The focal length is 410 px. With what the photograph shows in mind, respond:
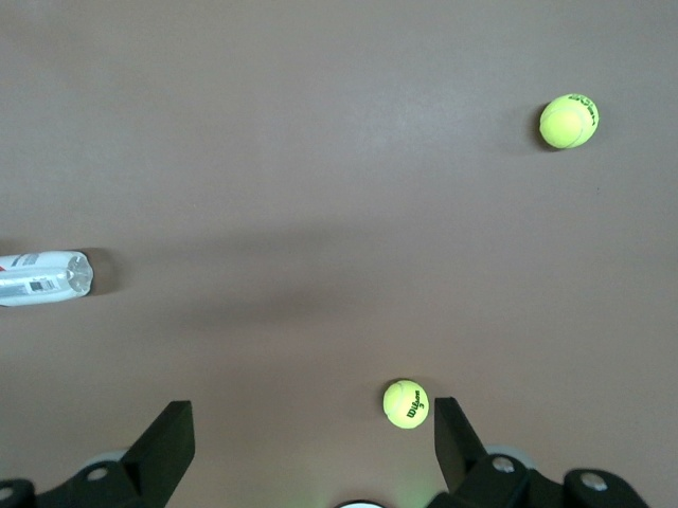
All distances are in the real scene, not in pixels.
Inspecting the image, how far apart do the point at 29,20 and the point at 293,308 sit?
53.7 cm

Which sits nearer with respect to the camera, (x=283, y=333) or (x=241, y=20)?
(x=241, y=20)

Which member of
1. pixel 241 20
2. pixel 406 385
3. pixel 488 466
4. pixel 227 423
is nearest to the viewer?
pixel 488 466

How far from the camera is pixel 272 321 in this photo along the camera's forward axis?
63.7cm

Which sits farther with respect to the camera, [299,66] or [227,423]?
[227,423]

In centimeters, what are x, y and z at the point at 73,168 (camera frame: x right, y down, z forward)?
(-39.3, -12.8, 59.5)

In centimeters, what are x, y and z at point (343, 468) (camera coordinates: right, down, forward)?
(0.4, 36.1, 69.1)

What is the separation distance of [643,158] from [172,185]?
67.1 cm

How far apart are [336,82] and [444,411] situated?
504 mm

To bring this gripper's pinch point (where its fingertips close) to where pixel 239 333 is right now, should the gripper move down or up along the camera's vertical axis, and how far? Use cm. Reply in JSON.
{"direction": "down", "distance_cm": 6.3}

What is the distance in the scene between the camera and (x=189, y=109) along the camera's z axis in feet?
1.877

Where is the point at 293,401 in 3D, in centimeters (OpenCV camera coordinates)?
(-7.8, 23.8, 66.6)

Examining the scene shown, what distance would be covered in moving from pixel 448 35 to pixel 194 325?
55.9 cm

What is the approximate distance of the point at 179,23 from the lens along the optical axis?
0.547m

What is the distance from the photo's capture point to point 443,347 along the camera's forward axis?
2.091 feet

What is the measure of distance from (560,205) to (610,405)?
34.0 cm

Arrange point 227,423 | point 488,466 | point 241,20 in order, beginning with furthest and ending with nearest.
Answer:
point 227,423
point 241,20
point 488,466

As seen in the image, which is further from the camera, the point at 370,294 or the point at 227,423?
the point at 227,423

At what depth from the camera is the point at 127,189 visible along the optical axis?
600mm

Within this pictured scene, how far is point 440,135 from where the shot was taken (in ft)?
1.869

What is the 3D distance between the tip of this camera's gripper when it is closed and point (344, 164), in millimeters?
459

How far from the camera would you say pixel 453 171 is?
0.580m

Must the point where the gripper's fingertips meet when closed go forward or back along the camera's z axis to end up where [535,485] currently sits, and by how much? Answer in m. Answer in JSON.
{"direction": "back", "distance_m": 0.062}

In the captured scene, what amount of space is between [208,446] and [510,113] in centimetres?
70.3

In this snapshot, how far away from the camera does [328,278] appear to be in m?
0.620

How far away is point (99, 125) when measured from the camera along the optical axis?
58.0 centimetres

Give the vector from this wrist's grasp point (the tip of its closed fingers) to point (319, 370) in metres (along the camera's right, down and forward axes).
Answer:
(-0.025, 0.124, 0.489)
